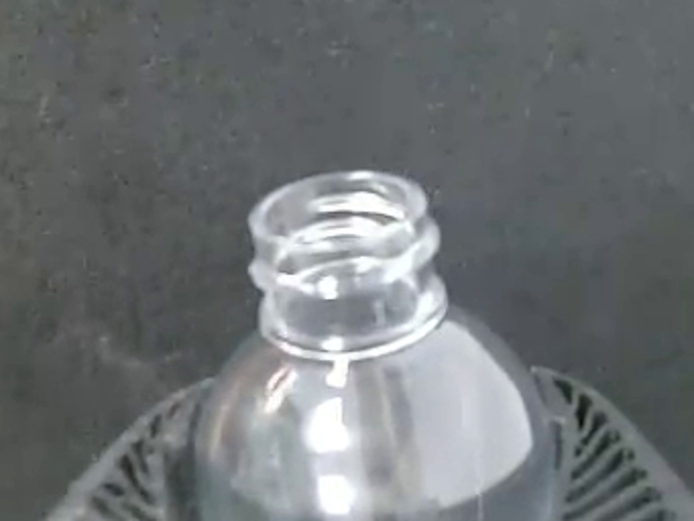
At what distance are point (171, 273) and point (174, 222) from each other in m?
0.01

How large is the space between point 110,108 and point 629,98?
14.0 cm

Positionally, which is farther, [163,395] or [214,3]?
[214,3]

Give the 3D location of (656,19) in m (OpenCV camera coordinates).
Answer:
(0.089, -0.070, 0.263)

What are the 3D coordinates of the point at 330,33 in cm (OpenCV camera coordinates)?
(-0.4, -6.2, 25.6)

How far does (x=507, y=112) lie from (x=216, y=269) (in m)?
0.09

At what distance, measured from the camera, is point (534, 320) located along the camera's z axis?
0.758 feet

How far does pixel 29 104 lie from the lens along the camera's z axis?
0.24 m

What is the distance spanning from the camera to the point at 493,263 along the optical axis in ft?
0.77

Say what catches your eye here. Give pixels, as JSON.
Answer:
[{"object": "clear uncapped bottle", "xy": [355, 424]}]

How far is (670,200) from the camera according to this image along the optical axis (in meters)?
0.24

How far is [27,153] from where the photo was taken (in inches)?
9.44

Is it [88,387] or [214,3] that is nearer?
[88,387]

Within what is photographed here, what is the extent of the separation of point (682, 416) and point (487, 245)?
0.07 meters

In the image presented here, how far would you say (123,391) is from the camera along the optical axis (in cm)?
22.0

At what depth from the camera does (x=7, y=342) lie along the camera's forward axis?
0.22 m

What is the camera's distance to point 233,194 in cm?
23.9
